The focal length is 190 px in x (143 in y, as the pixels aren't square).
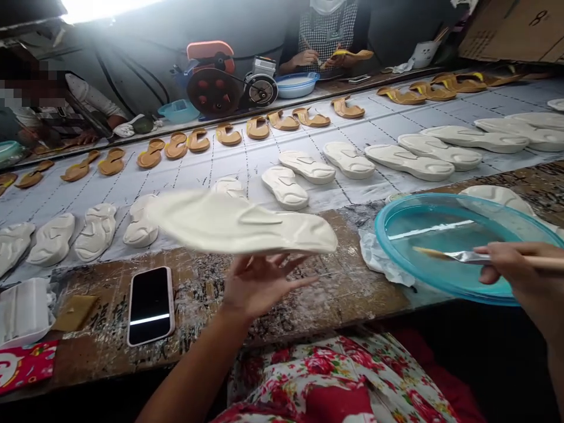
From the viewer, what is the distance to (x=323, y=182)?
0.54 meters

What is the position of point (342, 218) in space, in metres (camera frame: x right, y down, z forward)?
(0.131, 0.021, 0.427)

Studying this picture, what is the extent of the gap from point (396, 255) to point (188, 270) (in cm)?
37.3

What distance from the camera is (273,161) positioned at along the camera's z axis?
2.154 ft

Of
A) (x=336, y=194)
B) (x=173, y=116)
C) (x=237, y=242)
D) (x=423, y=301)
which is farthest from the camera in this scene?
(x=173, y=116)

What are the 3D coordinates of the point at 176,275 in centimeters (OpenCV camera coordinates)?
(-21.7, 17.4, 36.4)

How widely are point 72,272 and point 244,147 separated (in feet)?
2.34

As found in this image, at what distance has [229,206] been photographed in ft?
0.68

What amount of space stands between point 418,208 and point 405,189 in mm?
154

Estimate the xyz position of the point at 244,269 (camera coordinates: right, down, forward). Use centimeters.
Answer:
(-5.0, 10.4, 24.8)

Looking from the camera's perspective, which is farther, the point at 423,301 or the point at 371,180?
the point at 371,180

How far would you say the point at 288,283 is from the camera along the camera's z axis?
26.0cm

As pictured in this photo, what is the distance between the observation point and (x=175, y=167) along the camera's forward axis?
0.70 m

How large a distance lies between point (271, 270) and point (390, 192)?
0.42 metres

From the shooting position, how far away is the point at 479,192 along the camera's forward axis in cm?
41.6

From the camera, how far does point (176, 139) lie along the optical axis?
0.85 m

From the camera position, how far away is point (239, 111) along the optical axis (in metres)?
0.93

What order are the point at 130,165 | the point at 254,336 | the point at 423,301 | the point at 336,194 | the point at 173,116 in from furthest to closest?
the point at 173,116
the point at 130,165
the point at 336,194
the point at 423,301
the point at 254,336

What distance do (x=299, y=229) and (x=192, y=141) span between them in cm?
82.4

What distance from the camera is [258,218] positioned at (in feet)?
0.74

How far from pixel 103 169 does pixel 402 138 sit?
1.15 m

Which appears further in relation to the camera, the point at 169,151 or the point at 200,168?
the point at 169,151

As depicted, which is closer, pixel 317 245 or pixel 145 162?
pixel 317 245
